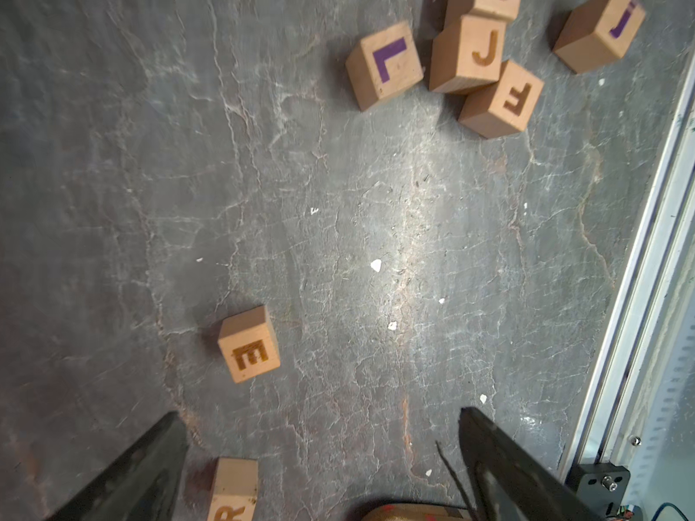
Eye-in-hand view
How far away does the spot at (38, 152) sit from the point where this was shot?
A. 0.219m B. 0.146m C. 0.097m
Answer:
B
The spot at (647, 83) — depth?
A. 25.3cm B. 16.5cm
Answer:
A
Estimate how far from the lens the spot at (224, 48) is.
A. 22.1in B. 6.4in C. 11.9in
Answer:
B
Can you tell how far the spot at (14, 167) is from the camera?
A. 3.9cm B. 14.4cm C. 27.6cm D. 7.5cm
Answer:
B
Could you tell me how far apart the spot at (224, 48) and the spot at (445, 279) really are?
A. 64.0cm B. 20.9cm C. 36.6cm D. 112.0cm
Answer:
B
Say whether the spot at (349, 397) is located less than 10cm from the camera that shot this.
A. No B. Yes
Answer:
A
